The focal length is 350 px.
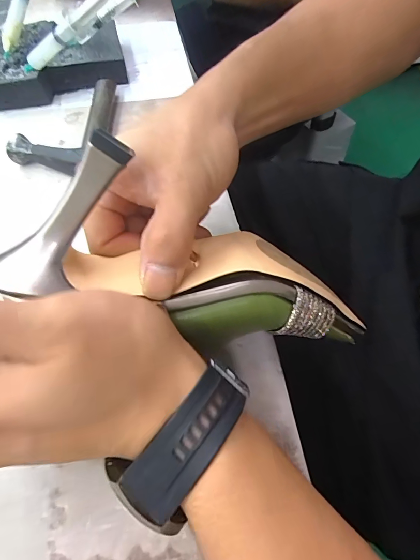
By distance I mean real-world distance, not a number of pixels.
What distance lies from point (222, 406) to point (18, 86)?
0.40 meters

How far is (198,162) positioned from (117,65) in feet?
0.95

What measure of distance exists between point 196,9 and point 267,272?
69.4 cm

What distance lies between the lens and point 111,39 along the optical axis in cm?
37.6

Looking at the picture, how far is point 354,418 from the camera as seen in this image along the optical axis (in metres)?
0.32

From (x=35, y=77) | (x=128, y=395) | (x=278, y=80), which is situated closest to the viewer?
(x=128, y=395)

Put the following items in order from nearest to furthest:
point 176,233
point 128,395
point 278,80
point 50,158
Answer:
point 128,395, point 176,233, point 278,80, point 50,158

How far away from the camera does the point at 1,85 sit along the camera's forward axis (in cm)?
35.2

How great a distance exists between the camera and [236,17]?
701 millimetres

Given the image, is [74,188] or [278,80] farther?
[278,80]

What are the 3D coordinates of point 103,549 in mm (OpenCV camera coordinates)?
(-59, 147, 208)

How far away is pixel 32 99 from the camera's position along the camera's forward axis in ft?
1.22

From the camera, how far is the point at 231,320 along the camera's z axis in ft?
0.62

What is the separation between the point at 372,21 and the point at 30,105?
13.94 inches

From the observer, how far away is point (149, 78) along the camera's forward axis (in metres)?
0.56

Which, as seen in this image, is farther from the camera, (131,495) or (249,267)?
(249,267)

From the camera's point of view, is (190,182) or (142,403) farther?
(190,182)

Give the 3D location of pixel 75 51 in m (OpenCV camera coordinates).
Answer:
(-0.154, -0.261, 0.368)

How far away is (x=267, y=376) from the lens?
0.25 m

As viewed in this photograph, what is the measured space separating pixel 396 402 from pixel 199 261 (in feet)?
0.76

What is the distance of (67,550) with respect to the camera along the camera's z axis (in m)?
0.21

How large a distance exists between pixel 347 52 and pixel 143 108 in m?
0.22

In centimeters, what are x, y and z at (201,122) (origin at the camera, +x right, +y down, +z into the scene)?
(-0.5, -8.5, 17.9)
